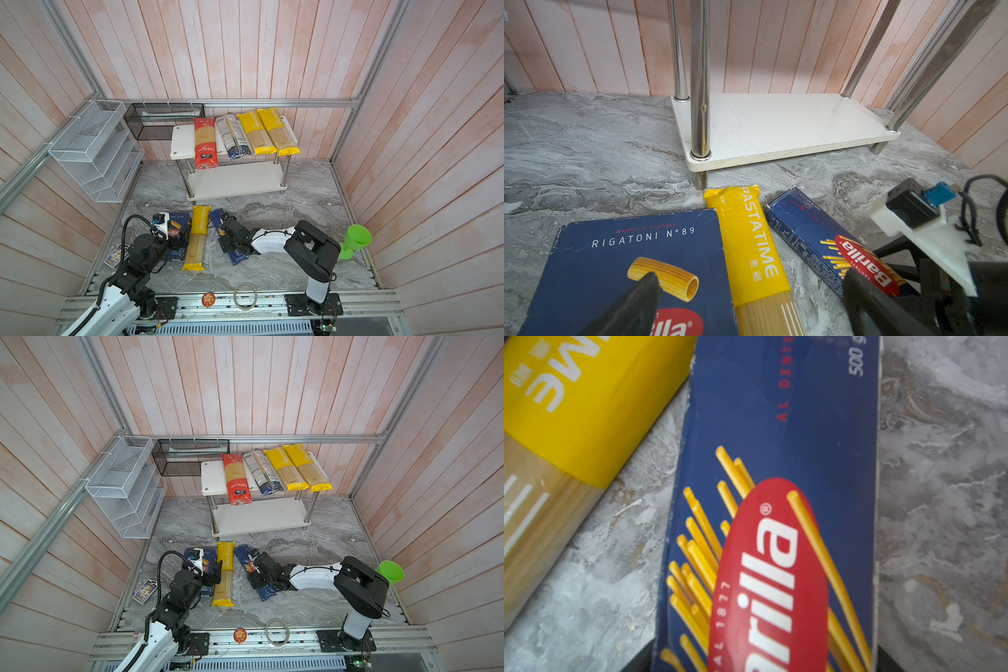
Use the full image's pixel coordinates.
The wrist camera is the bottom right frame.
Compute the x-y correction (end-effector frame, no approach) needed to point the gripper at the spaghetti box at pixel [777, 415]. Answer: right by 0.7 cm / up by 8.0 cm
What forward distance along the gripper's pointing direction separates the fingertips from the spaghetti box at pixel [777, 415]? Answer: 1.9 cm
